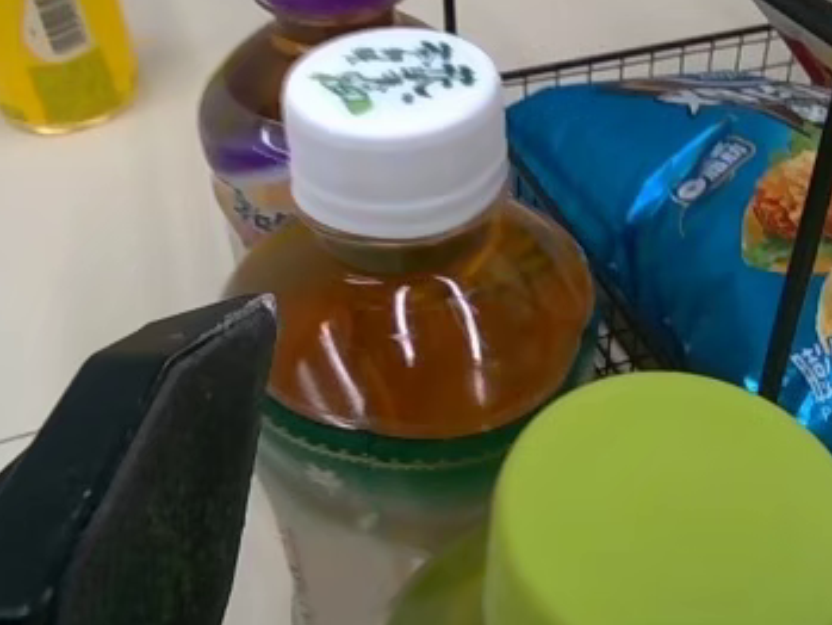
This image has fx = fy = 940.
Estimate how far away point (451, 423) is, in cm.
12.9
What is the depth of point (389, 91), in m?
0.12
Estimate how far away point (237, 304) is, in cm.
9.8
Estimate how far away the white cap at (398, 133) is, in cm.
12.6
